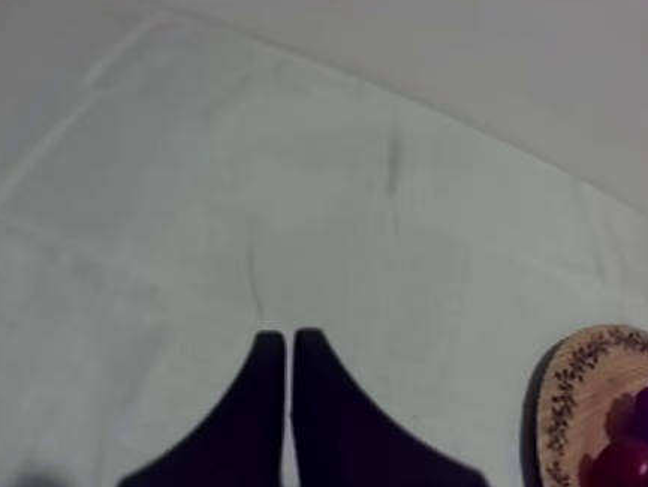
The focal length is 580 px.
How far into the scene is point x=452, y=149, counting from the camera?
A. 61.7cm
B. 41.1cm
A
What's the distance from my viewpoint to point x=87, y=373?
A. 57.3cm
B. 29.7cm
B
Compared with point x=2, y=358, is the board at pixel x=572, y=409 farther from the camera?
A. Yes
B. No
A
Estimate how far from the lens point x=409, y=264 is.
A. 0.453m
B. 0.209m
A
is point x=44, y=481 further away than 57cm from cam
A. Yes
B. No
B
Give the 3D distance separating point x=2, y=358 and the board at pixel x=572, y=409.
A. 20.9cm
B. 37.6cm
B
